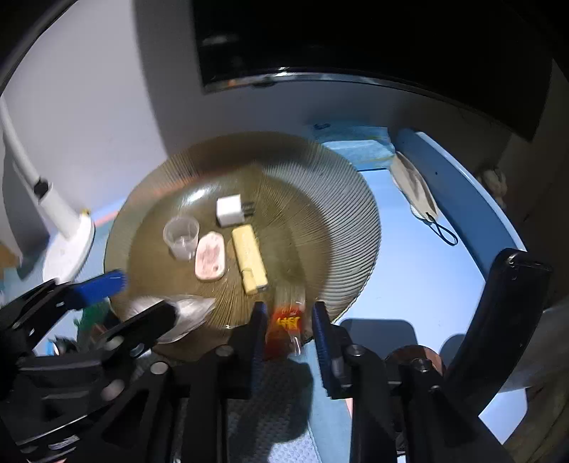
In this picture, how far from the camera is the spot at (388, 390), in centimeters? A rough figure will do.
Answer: 5 centimeters from the camera.
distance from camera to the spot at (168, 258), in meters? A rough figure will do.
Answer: Its depth is about 0.23 meters.
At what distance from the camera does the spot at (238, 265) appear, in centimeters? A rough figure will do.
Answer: Somewhere near 23 centimeters.
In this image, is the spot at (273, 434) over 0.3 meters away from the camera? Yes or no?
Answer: no
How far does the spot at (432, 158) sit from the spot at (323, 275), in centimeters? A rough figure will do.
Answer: Roughly 28 centimeters.
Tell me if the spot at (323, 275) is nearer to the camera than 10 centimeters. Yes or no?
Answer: no
